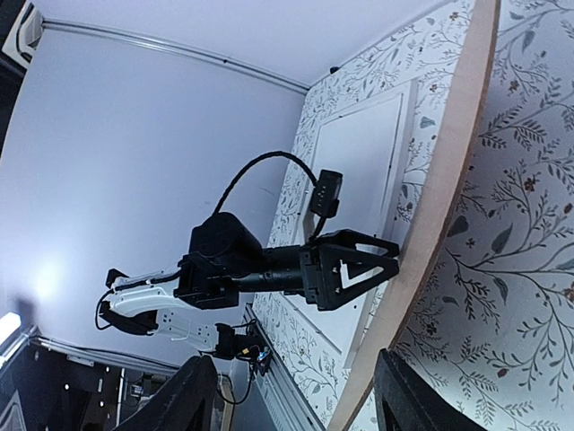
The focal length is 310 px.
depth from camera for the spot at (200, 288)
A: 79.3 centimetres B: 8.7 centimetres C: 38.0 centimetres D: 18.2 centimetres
C
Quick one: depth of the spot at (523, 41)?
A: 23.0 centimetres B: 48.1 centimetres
A
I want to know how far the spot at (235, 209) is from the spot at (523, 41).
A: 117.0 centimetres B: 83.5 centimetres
B
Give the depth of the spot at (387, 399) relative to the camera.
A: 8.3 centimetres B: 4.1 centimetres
A
